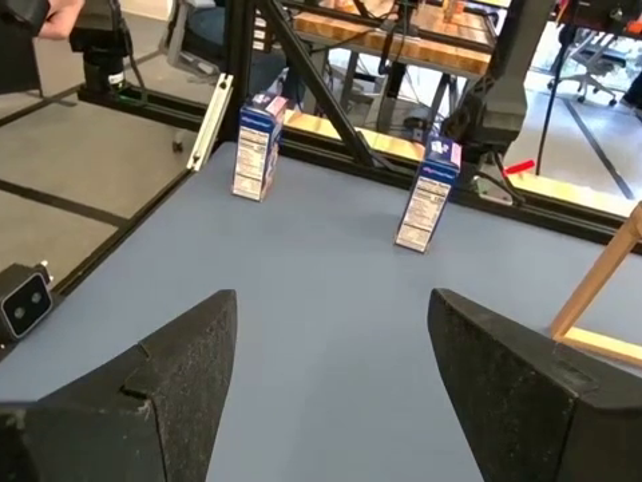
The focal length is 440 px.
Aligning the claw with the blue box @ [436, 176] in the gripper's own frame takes 13.6 cm to the right and 4.8 cm down.
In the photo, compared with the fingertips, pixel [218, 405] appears lower.
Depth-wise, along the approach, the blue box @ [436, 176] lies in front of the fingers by 37.2 cm.
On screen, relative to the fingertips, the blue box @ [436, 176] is higher.
